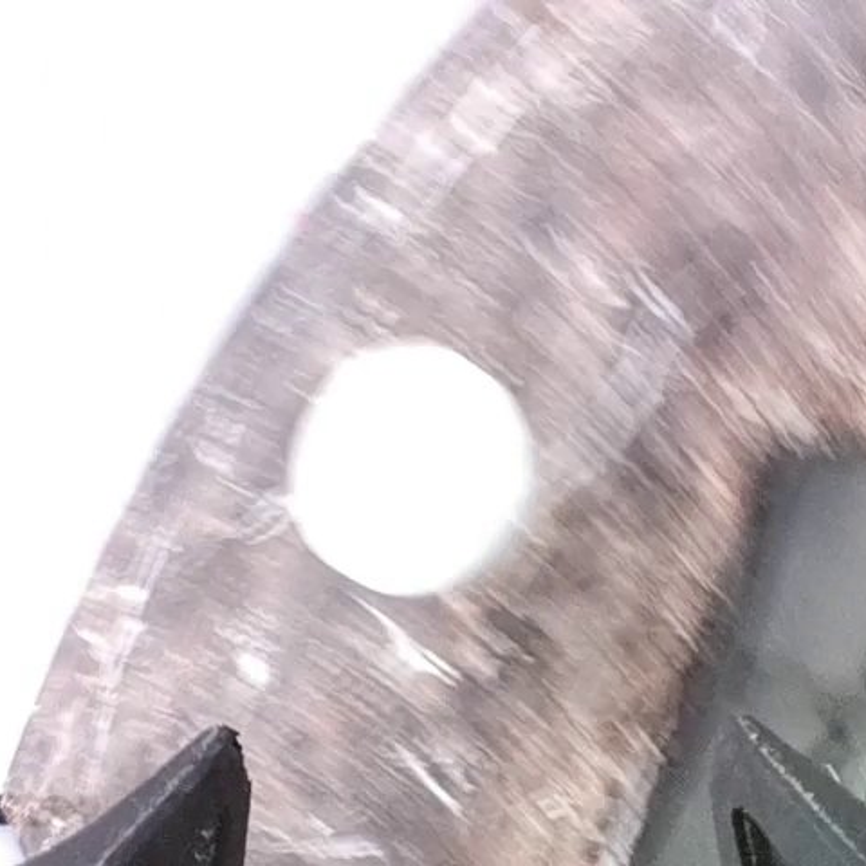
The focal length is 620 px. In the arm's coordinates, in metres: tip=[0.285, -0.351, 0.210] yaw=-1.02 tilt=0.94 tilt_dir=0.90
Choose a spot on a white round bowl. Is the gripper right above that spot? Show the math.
White round bowl: at (412, 466)
Where the gripper would land: (666, 719)
Gap right in the image ≈ -0.101 m
Gap up in the image ≈ 0.126 m
Image right, in the arm's axes = (cos(yaw), sin(yaw)) = (cos(-1.02), sin(-1.02)) = (0.523, -0.852)
Image up, in the arm's axes = (-sin(yaw), cos(yaw)) = (0.852, 0.523)
Move = gap right × image right + gap up × image up = -0.101 × (0.523, -0.852) + 0.126 × (0.852, 0.523) = (0.055, 0.152) m
Goal = tip + move = (0.285, -0.351) + (0.055, 0.152) = (0.340, -0.199) m
Length of the move = √(0.055² + 0.152²) = 0.162 m
Lined up (within 0.02 m)? 0.162 ≥ 0.02, so no
